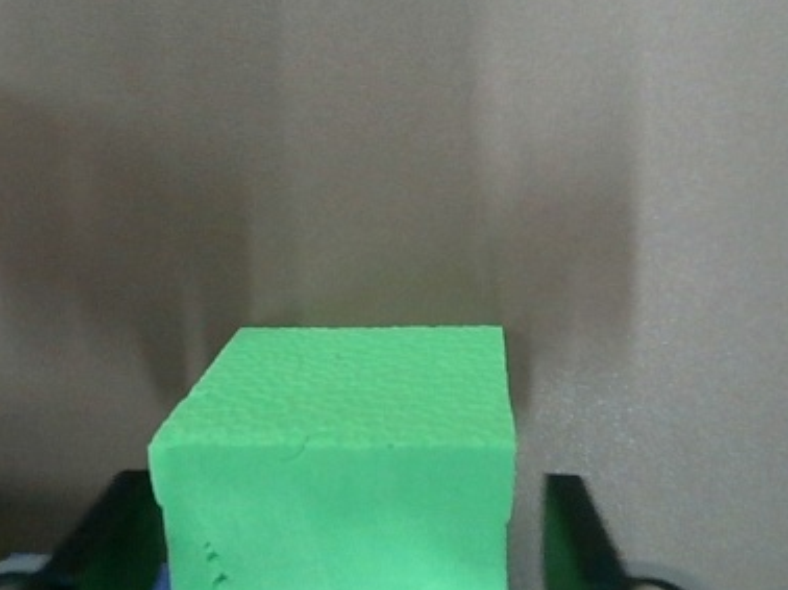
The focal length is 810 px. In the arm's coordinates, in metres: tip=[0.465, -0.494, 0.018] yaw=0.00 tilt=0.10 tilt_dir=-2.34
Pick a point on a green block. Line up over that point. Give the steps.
Green block: pixel (336, 522)
Spot straight below the gripper: (349, 533)
Gap right in the picture ≈ 0.003 m
Gap up in the picture ≈ 0.024 m
Picture right, in the arm's axes = (cos(yaw), sin(yaw)) = (cos(0.00), sin(0.00)) = (1.000, 0.000)
Picture up, in the arm's axes = (-sin(yaw), cos(yaw)) = (0.000, 1.000)
Move = gap right × picture right + gap up × picture up = 0.003 × (1.000, 0.000) + 0.024 × (0.000, 1.000) = (0.003, 0.024) m
Goal = tip + move = (0.465, -0.494) + (0.003, 0.024) = (0.468, -0.470) m
Length of the move = √(0.003² + 0.024²) = 0.024 m
Lined up before the move (within 0.02 m)? 0.024 ≥ 0.02, so no
